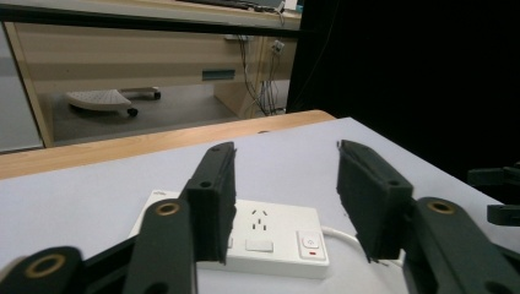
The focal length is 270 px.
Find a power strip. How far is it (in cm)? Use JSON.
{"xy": [275, 244], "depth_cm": 29.4}
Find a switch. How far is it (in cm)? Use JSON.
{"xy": [255, 245], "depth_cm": 28.9}
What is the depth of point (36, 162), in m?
0.408
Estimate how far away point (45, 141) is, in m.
1.290
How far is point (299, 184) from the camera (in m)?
0.433
